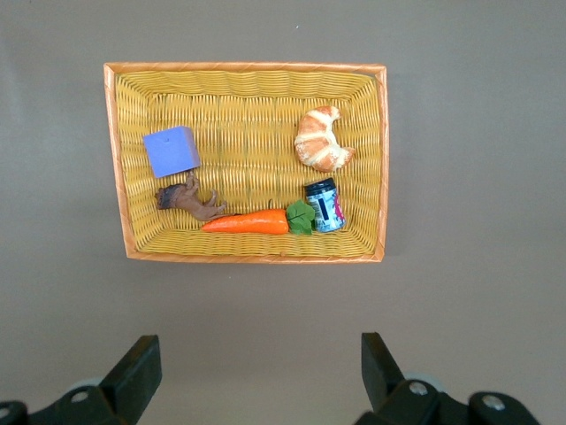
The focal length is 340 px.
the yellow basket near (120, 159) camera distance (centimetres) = 48.7
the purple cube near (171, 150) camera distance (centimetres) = 48.8
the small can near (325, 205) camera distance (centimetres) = 51.1
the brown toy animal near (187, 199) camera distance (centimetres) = 53.3
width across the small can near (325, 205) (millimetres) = 37
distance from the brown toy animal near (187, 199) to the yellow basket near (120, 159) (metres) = 0.110
